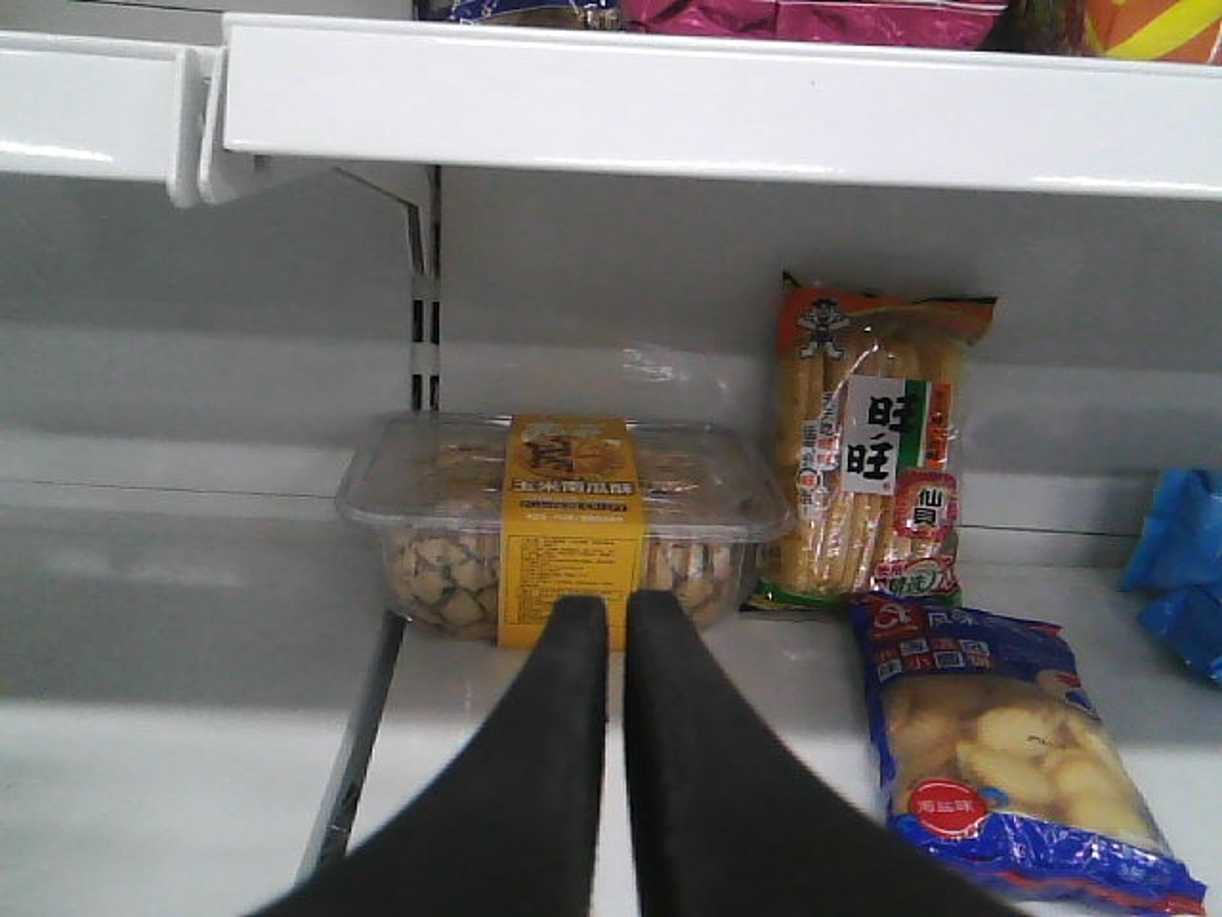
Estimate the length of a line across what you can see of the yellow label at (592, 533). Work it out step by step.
Actual span ≈ 7.1 cm
Opposite edges: (503, 530), (644, 535)
Span in pixels = √((644 − 503)² + (535 − 530)²) = 141 px
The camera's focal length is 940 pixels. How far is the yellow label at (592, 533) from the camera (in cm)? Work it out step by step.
Distance = focal length × actual span / span in pixels = 940 × 7.1 / 141 = 47.3 cm
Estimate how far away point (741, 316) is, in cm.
59.5
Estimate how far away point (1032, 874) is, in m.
0.359
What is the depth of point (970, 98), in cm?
21.4
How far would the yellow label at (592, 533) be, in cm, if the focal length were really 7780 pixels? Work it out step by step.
Distance = focal length × actual span / span in pixels = 7780 × 7.1 / 141 = 391.8 cm
